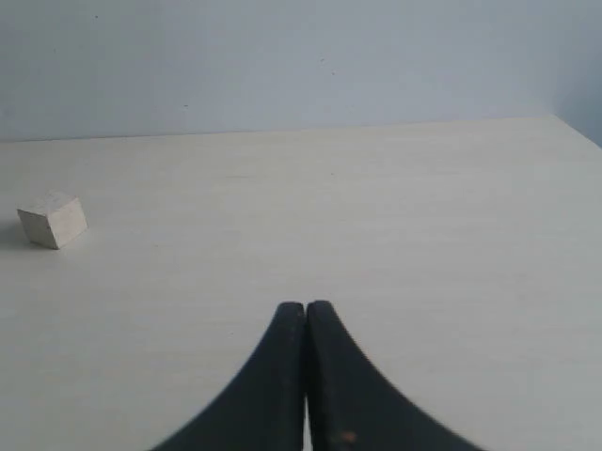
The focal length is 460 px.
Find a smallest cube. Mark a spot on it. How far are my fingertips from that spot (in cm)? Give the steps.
Where the fingertips would meet: at (305, 337), depth ≈ 12.0 cm
Smallest cube: at (53, 221), depth ≈ 43.7 cm
Forward = object depth - fingertip depth = 43.7 - 12.0 = 31.7 cm
Right of the fingertips ≈ -23.2 cm
Down from the fingertips ≈ -2.1 cm
Total distance = √(forward² + right² + down²) = √(31.7² + (-23.2)² + (-2.1)²) = 39.3 cm
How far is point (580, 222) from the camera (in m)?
0.48
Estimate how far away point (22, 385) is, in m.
0.32
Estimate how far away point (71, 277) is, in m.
0.41
